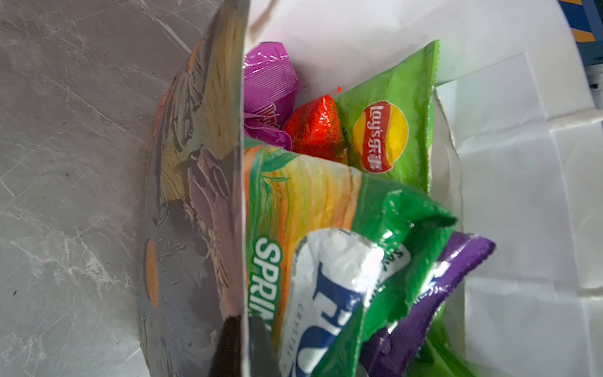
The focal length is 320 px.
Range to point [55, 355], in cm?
I'd estimate 26 cm.
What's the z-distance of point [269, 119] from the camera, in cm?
It's about 25 cm away.
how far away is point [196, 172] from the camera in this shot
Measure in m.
Roughly 0.12 m from the viewpoint.
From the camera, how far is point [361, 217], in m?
0.11 m from the camera.
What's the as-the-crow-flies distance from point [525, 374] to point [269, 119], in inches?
Close to 7 in.
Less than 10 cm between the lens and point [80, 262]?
No
